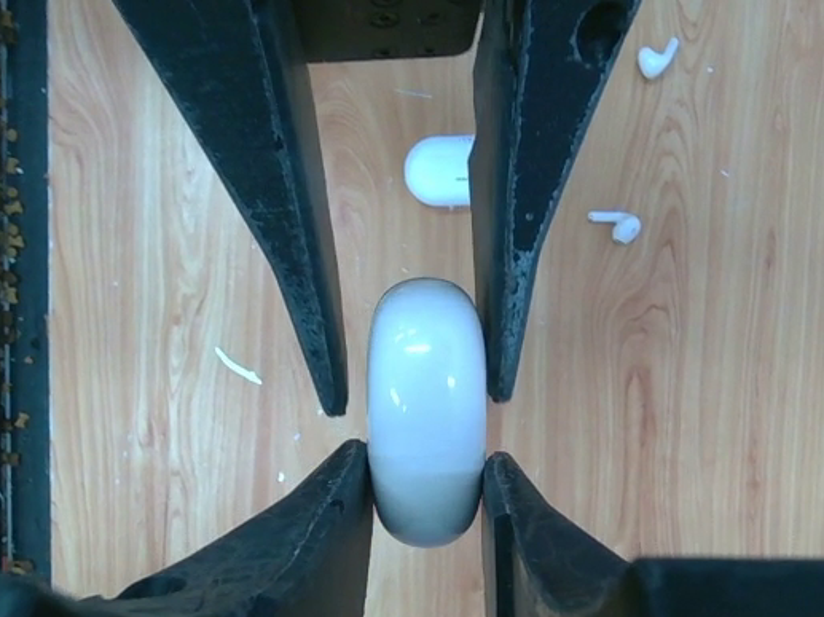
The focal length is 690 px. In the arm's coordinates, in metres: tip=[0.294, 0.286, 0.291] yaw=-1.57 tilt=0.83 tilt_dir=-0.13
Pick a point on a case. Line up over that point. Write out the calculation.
Case: pixel (424, 400)
Spot straight below the gripper: (426, 461)
Gap right in the image ~ -0.002 m
Gap up in the image ~ 0.015 m
Image right, in the arm's axes = (cos(yaw), sin(yaw)) = (cos(-1.57), sin(-1.57)) = (0.001, -1.000)
Image up, in the arm's axes = (-sin(yaw), cos(yaw)) = (1.000, 0.001)
Move = gap right * image right + gap up * image up = -0.002 * (0.001, -1.000) + 0.015 * (1.000, 0.001) = (0.015, 0.002) m
Target = tip + move = (0.294, 0.286) + (0.015, 0.002) = (0.309, 0.288) m
Length of the move = sqrt(0.015**2 + 0.002**2) = 0.015 m
Lined up already (within 0.02 m)? 0.015 < 0.02, so yes
